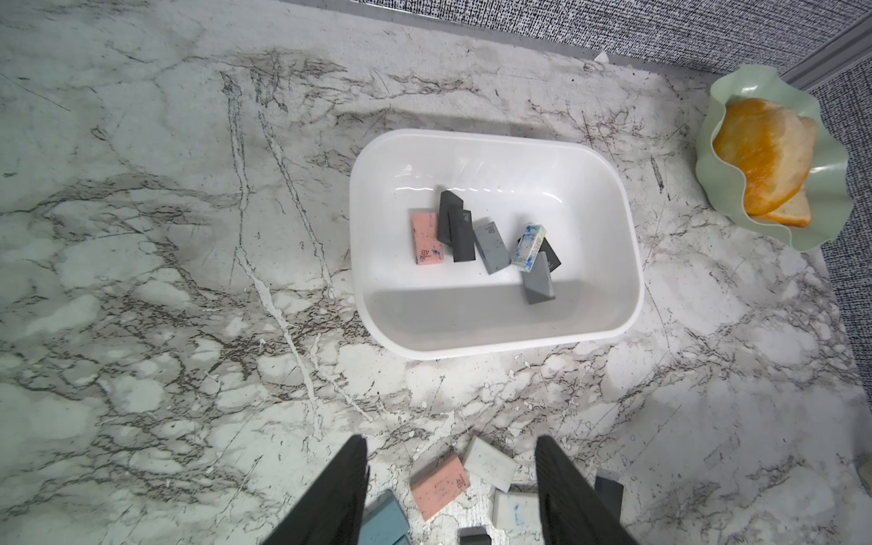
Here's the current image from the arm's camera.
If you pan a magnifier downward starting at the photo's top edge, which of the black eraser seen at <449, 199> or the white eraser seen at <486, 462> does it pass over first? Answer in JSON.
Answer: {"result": "the black eraser"}
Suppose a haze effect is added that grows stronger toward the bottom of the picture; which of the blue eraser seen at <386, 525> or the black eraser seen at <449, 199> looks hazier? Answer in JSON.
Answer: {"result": "the blue eraser"}
